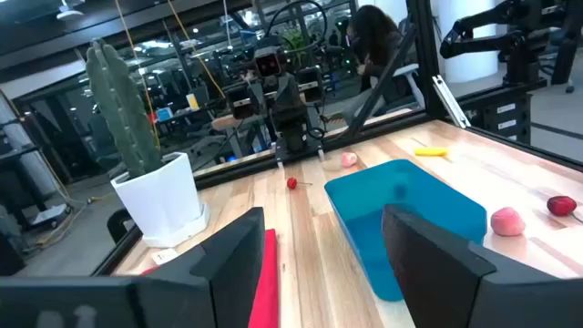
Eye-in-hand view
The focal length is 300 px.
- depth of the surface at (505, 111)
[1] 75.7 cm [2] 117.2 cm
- 1
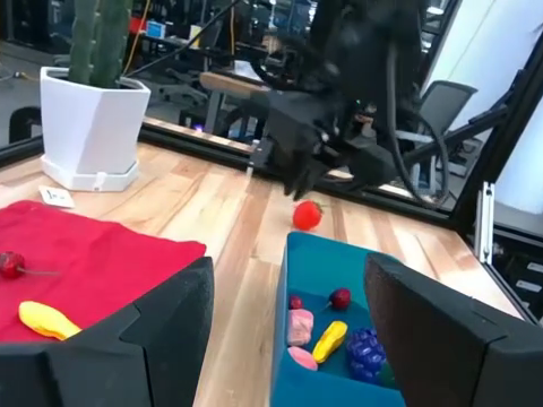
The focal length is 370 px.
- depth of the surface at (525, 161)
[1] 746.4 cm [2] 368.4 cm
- 2
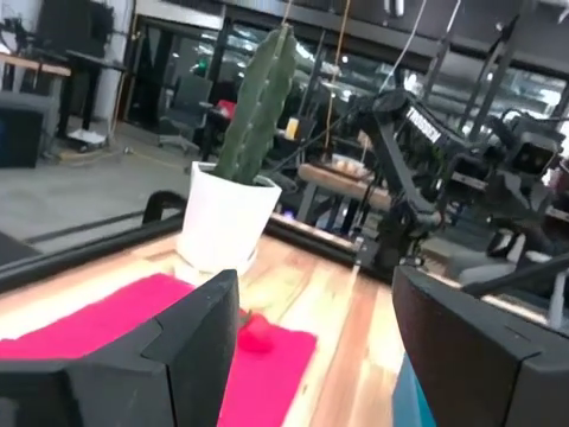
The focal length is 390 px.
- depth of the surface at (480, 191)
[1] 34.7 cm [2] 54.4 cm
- 2
